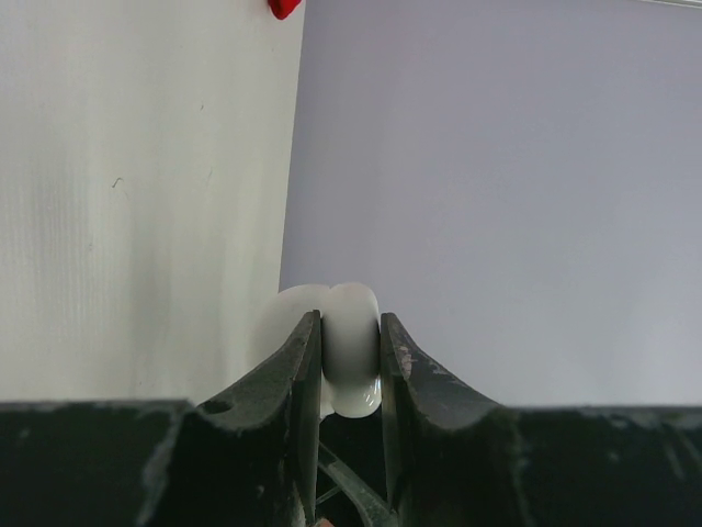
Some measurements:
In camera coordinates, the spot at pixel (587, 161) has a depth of 74.4 cm.
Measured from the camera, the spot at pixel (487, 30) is 70.8 cm away.
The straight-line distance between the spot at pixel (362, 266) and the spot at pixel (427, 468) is 74.8 cm.
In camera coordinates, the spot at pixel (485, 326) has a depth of 81.6 cm.
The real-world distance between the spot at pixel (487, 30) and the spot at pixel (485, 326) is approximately 52.2 cm.
